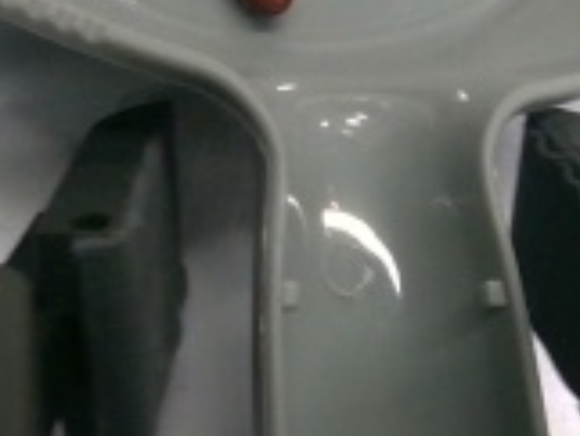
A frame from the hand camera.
[INFO] sensor-to-spot at <63, 308> distance: 65 millimetres
[INFO] distance from the dustpan handle at <401, 387> to the spot at <394, 264>: 13 millimetres
[INFO] point-to-point distance the spot at <311, 398>–the spot at <300, 181>: 24 millimetres
[INFO] the dustpan handle at <401, 387> distance to camera: 78 millimetres
